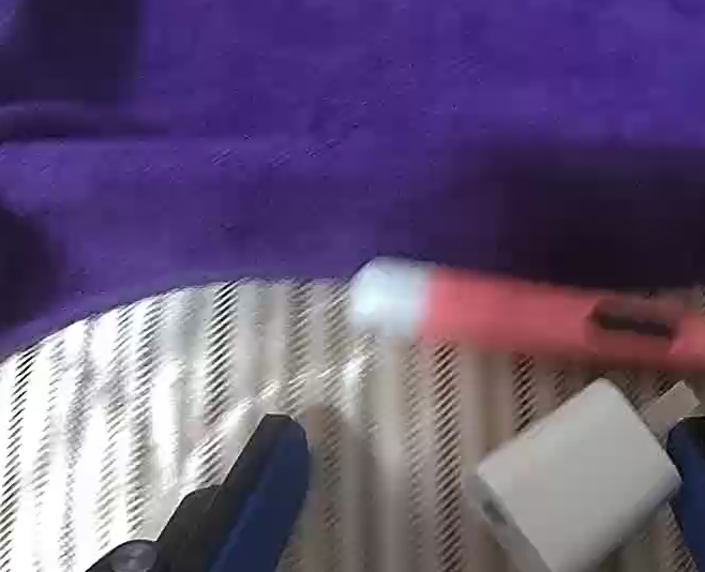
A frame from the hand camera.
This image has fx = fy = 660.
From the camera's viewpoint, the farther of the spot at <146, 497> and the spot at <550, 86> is the spot at <550, 86>.
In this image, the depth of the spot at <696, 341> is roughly 12 centimeters.
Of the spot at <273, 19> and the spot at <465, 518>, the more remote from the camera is the spot at <273, 19>.
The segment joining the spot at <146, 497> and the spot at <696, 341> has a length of 12 centimeters.
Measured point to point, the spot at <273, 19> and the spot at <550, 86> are 8 centimeters apart.
